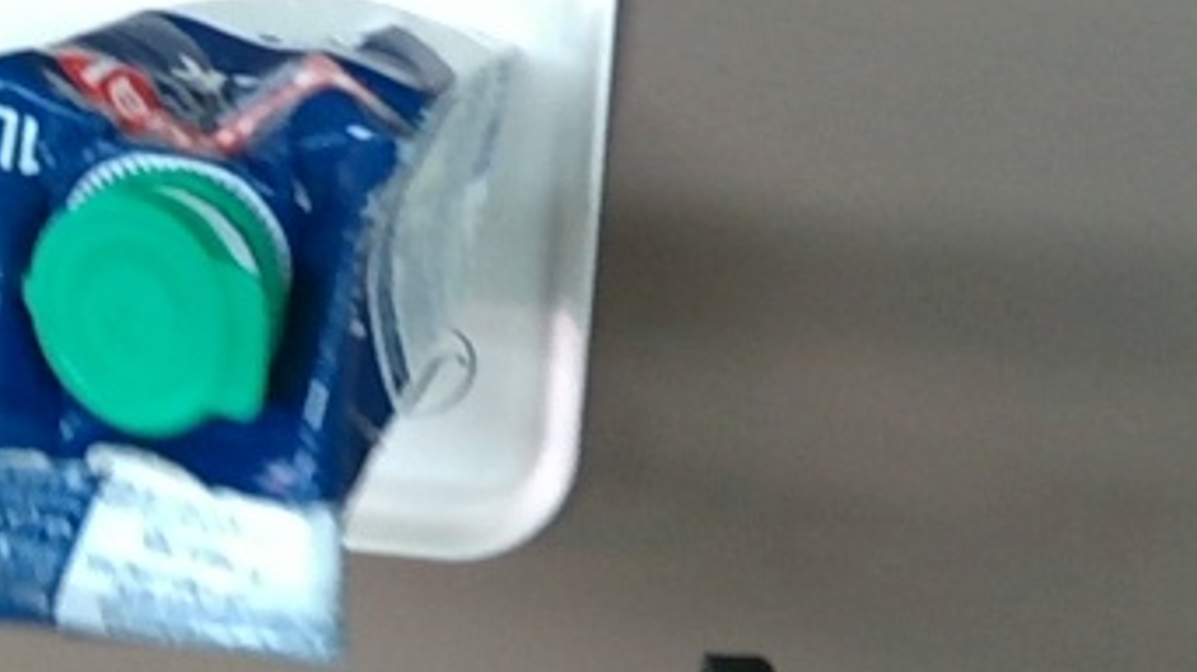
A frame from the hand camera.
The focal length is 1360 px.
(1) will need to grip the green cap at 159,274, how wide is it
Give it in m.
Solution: 0.030m
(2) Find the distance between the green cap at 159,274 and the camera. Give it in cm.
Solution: 15.3cm
